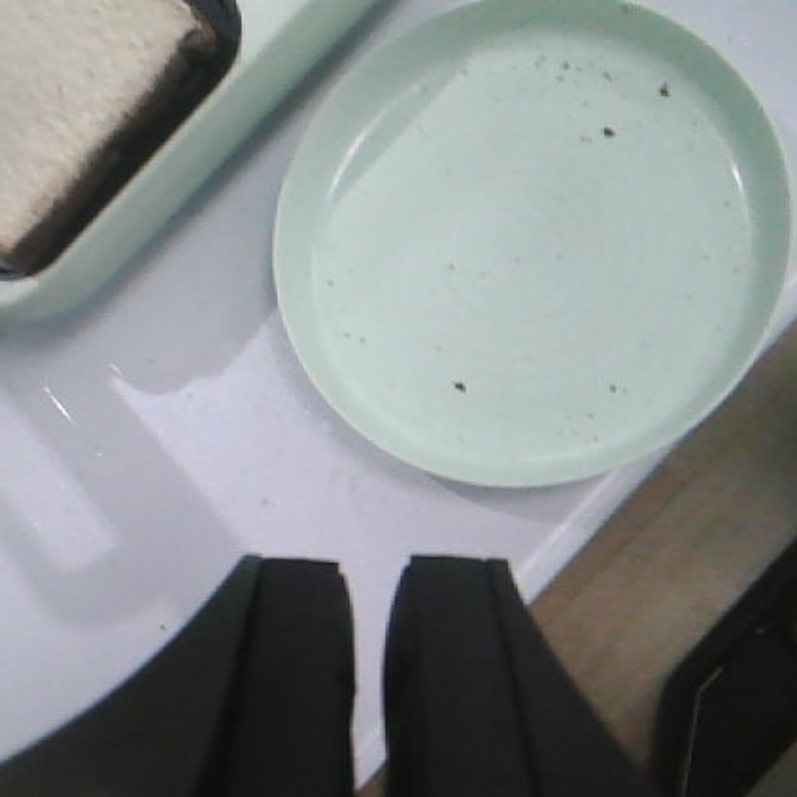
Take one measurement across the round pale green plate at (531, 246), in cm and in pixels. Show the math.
Actual size ~ 18.3 cm
Edges: (276, 242), (788, 242)
Size in pixels = 788 - 276 = 512 px
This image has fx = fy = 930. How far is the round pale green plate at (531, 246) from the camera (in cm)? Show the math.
Distance = focal length * actual size / size in pixels = 930 * 18.3 / 512 = 33.2 cm
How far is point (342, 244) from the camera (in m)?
0.370
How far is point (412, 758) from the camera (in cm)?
7.6
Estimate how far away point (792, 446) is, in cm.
100.3
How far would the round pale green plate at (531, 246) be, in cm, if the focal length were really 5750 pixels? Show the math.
Distance = focal length * actual size / size in pixels = 5750 * 18.3 / 512 = 205.5 cm
